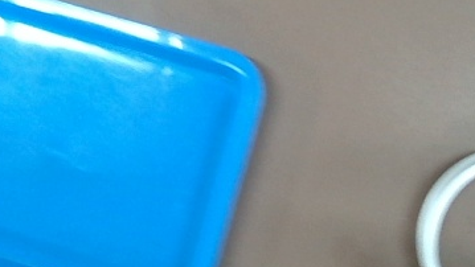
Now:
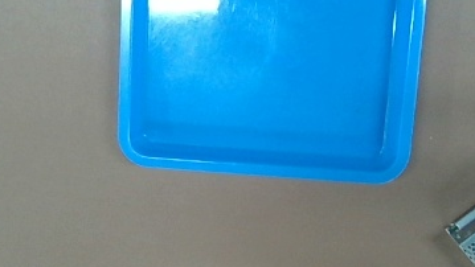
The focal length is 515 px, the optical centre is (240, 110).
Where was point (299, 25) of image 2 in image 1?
[104, 121]
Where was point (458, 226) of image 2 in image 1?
out of view
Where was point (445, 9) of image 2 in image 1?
[287, 141]
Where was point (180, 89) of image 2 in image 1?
out of view
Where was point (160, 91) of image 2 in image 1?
out of view
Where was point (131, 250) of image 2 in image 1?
out of view
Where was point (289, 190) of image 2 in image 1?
out of view
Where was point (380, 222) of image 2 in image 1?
out of view
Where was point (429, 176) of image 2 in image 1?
out of view
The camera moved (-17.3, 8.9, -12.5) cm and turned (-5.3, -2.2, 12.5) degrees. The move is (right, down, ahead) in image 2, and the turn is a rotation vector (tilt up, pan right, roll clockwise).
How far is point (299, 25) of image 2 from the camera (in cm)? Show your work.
Same point in image 1: (104, 121)
Lens distortion: small
Without the rotation = (104, 121) rotated by (5.3, 2.2, -12.5) degrees = (125, 101)
Disparity in x = 125 - 299 = -174 px
Pixels from centre = 125 - 240 = -115 px
Depth = (focal length * move right - pixels from centre * move ahead) / disparity = (515 * (-17.3) - (-115) * (-12.5)) / (-174) = (-8909.5 - 1437.5) / (-174) = -10347 / (-174) = 59.5 cm
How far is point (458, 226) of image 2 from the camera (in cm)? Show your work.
Same point in image 1: out of view, so can't triangulate
Estimated depth ~ 60.1 cm
